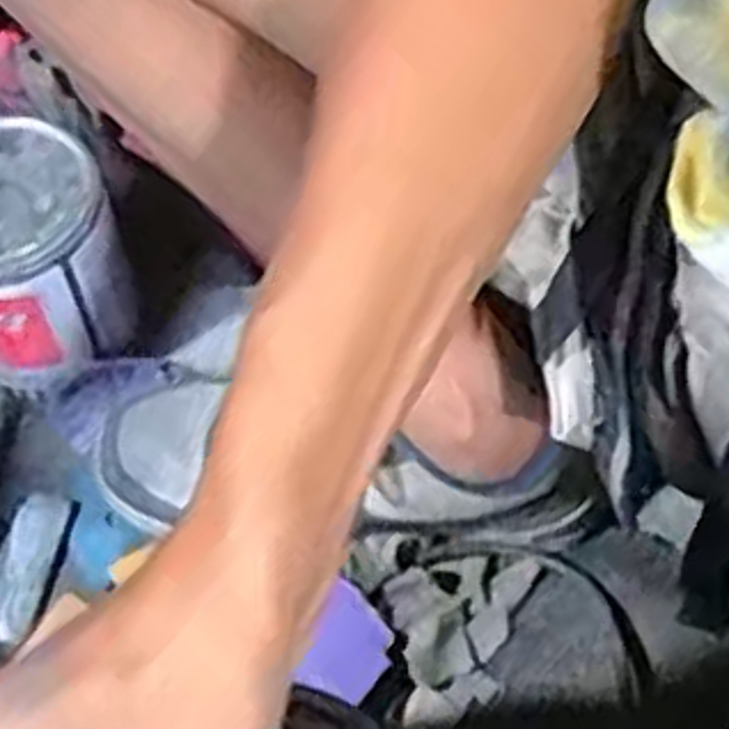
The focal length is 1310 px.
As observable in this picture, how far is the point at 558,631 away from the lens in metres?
0.660

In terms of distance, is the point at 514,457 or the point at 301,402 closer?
the point at 301,402

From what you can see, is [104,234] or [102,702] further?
[104,234]

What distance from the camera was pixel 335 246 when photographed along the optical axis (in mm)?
348

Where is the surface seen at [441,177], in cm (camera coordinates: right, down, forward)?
(2.1, -5.0, 35.1)

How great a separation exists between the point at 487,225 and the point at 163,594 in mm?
133

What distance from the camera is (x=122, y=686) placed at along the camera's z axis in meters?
0.326

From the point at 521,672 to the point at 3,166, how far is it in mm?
370

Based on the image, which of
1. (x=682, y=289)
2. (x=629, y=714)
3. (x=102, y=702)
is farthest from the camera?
(x=629, y=714)

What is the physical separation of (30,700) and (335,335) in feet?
0.398

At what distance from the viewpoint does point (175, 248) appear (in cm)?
96.7

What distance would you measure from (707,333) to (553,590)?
0.887ft

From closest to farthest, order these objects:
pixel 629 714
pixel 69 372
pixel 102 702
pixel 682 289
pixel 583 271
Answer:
pixel 102 702 → pixel 682 289 → pixel 583 271 → pixel 629 714 → pixel 69 372

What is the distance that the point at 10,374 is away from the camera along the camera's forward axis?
2.394ft

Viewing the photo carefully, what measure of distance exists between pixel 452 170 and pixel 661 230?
10.5 centimetres

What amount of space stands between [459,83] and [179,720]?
0.589 ft

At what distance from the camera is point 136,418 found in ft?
2.272

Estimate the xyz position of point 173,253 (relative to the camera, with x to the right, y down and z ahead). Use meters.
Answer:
(-0.140, -0.081, 0.968)

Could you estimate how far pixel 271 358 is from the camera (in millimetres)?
345

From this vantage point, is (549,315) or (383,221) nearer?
(383,221)

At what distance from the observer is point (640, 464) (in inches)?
21.32

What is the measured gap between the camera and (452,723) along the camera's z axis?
2.145ft

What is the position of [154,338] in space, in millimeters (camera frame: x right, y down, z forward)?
(-122, -15, 769)
